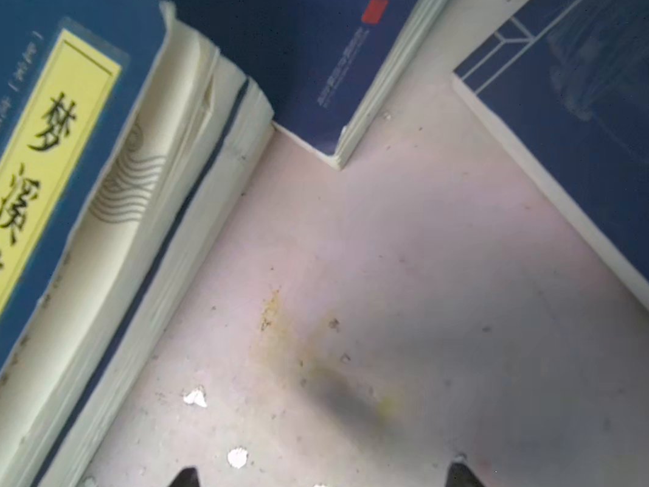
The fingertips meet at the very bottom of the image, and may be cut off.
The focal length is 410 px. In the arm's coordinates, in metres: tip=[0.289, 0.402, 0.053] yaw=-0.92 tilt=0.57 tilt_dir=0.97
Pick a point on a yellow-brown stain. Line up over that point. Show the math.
Yellow-brown stain: pixel (280, 325)
Spot straight below the gripper: (332, 421)
Offset right in the picture ≈ -0.017 m
Offset up in the picture ≈ 0.028 m
Picture right, in the arm's axes = (cos(yaw), sin(yaw)) = (cos(-0.92), sin(-0.92)) = (0.606, -0.796)
Picture up, in the arm's axes = (-sin(yaw), cos(yaw)) = (0.796, 0.606)
Move = offset right × picture right + offset up × picture up = -0.017 × (0.606, -0.796) + 0.028 × (0.796, 0.606) = (0.012, 0.031) m
New position = tip + move = (0.289, 0.402) + (0.012, 0.031) = (0.301, 0.433) m
Distance to move = √(0.012² + 0.031²) = 0.033 m
Lined up before moving (within 0.02 m)? 0.033 ≥ 0.02, so no
